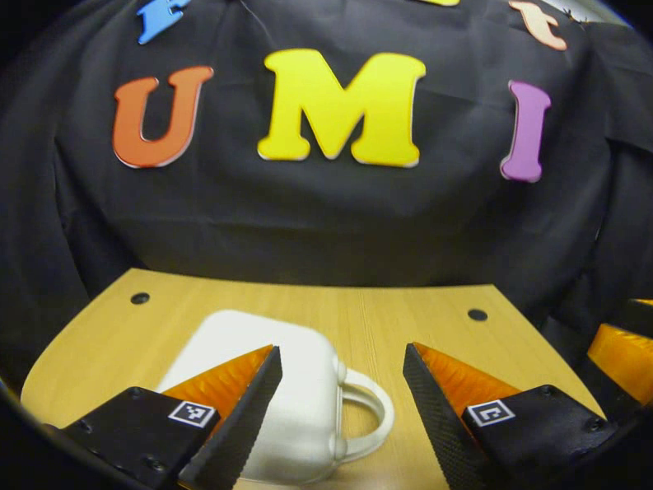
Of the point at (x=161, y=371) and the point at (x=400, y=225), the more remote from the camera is the point at (x=400, y=225).
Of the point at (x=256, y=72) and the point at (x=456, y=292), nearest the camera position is the point at (x=256, y=72).
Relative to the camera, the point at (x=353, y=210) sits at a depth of 20 inches.
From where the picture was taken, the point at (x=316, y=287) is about 22 inches away.
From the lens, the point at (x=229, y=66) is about 15 inches away.
